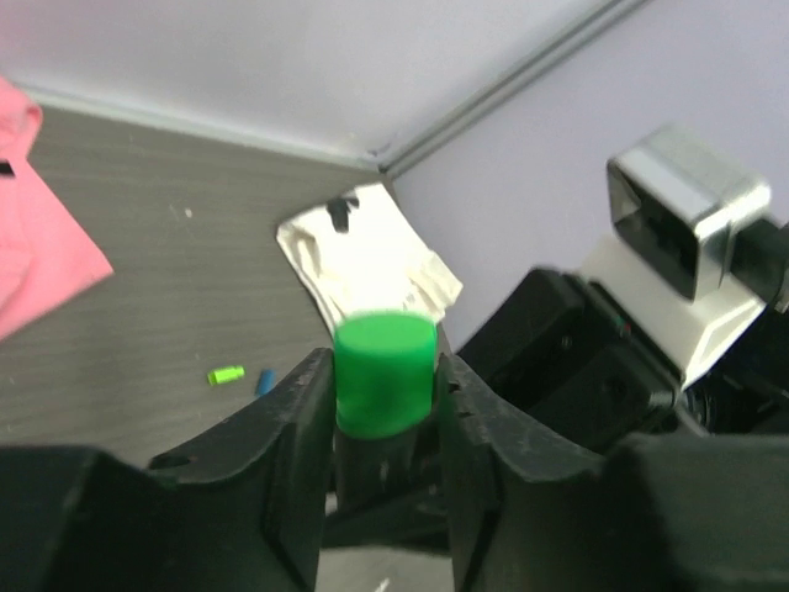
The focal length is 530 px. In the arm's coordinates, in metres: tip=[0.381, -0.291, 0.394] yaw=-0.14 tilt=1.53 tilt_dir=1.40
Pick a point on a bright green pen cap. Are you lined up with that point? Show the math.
Bright green pen cap: at (385, 342)
Going straight down, the gripper lands at: (5, 555)
Offset right in the image ≈ -0.013 m, after correcting for the viewing angle (in raw pixels, the point is right of the landing spot)
Offset up in the image ≈ -0.005 m, after correcting for the viewing angle (in raw pixels, the point is above the landing spot)
Image right, in the arm's axes = (cos(yaw), sin(yaw)) = (cos(-0.14), sin(-0.14)) = (0.990, -0.140)
Image up, in the arm's axes = (-sin(yaw), cos(yaw)) = (0.140, 0.990)
Move = offset right × image right + offset up × image up = -0.013 × (0.990, -0.140) + (-0.005) × (0.140, 0.990) = (-0.014, -0.003) m
Goal = tip + move = (0.381, -0.291) + (-0.014, -0.003) = (0.367, -0.294) m
Distance to move = √((-0.014)² + (-0.003)²) = 0.014 m
Lined up (within 0.02 m)? 0.014 < 0.02, so yes
